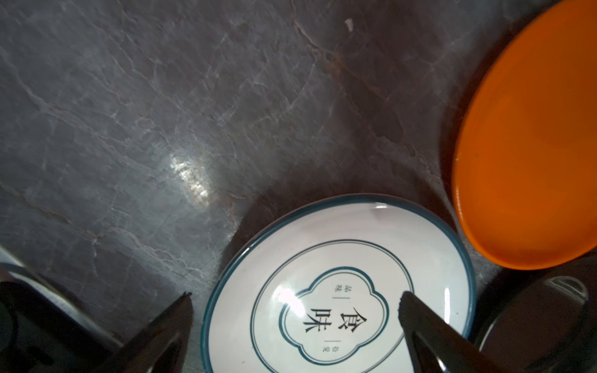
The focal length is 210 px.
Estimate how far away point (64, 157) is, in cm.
10.6
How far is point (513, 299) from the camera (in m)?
0.157
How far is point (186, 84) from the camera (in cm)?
10.5
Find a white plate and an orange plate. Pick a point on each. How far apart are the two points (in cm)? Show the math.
White plate: at (301, 311), depth ≈ 14.0 cm
Orange plate: at (525, 174), depth ≈ 13.6 cm
Difference across the image ≈ 16.8 cm
Depth difference = 14.0 - 13.6 = 0.4 cm
Straight-line distance = √(difference across the image² + depth difference²) = √(16.8² + 0.4²) = 16.8 cm
